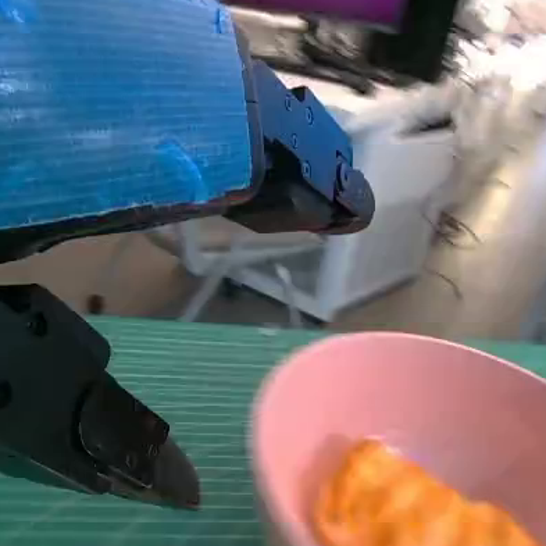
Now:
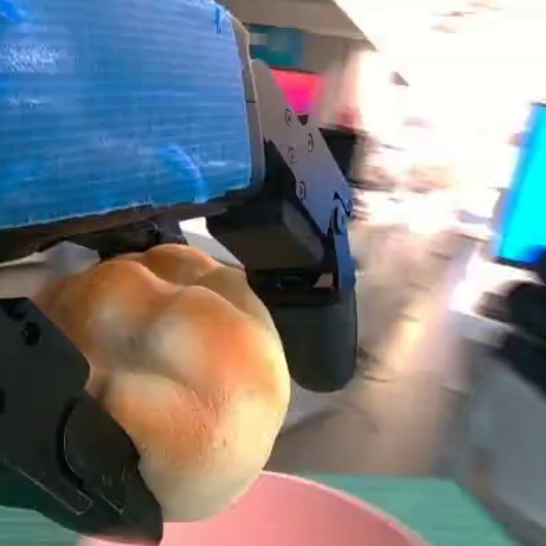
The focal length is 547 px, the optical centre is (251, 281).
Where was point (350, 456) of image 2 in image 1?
[437, 322]
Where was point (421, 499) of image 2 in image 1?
out of view
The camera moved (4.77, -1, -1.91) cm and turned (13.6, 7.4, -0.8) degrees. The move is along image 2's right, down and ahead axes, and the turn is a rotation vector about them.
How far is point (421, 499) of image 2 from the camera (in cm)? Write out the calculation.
In image 1: out of view, so can't triangulate
Depth by eye ≈ 53.1 cm
